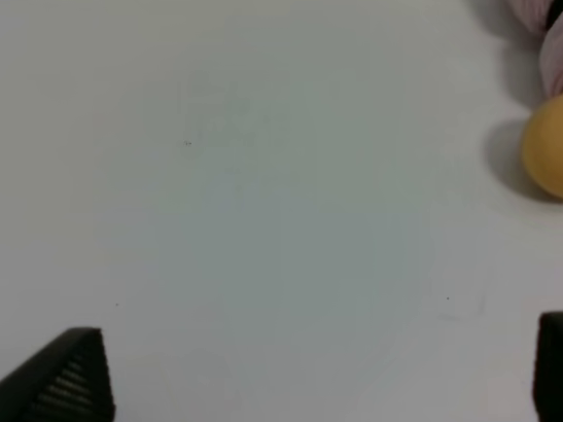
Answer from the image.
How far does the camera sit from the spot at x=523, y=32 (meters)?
0.540
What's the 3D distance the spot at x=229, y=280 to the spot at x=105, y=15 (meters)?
0.308
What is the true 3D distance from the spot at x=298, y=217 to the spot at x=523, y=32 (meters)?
0.279
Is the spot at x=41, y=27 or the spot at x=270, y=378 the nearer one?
spot at x=270, y=378
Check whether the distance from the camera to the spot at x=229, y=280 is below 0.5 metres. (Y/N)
Y.
